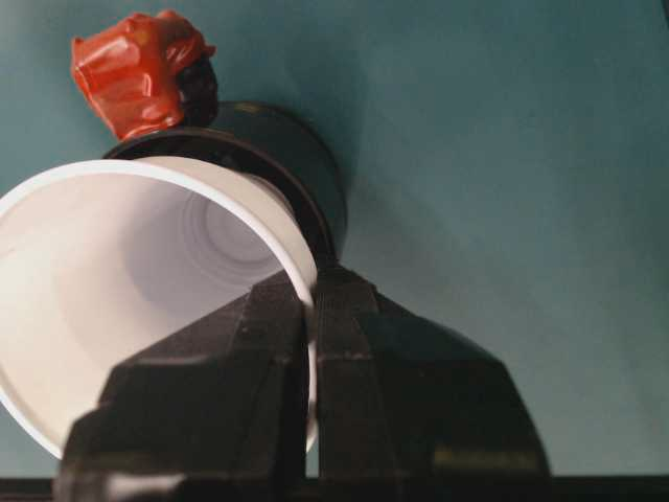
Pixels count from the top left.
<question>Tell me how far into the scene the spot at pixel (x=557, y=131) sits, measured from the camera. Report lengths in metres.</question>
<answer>Approx. 0.215 m.</answer>
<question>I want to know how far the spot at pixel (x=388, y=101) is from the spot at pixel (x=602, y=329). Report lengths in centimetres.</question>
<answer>Approx. 11.5 cm.</answer>
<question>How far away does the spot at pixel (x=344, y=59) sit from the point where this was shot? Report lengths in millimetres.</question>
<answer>Approx. 210 mm.</answer>
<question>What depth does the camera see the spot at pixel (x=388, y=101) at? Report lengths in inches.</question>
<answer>Approx. 8.4 in.</answer>
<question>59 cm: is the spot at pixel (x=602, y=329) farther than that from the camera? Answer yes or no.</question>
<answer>No.</answer>
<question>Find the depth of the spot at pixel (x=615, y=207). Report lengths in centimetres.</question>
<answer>Approx. 22.4 cm.</answer>
